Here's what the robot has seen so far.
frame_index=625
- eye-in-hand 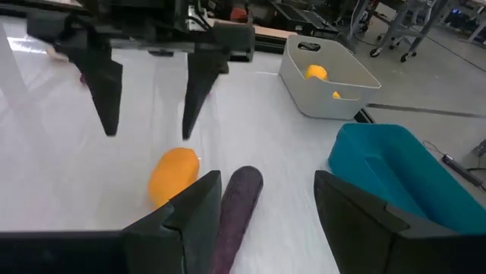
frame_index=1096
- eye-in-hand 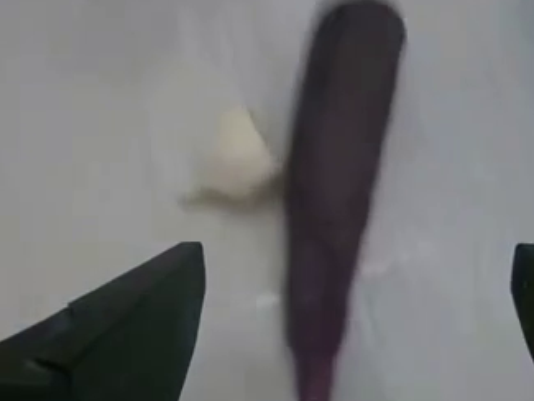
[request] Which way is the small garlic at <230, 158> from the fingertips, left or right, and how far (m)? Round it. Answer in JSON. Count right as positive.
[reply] {"right_m": -0.04}
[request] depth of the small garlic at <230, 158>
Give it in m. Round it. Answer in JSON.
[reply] {"value_m": 0.19}
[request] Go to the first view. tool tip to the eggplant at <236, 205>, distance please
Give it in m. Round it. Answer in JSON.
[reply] {"value_m": 0.16}
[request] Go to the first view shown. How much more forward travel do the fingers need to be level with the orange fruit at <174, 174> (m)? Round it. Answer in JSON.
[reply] {"value_m": 0.13}
